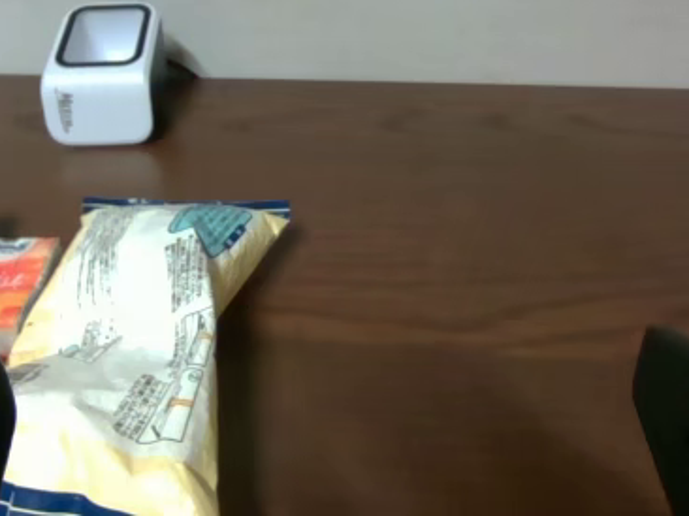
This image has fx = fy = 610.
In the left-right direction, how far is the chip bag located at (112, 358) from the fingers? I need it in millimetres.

left: 85 mm

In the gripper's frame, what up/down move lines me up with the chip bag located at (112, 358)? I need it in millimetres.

down: 110 mm

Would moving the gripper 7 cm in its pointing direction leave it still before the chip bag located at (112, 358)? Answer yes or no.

yes

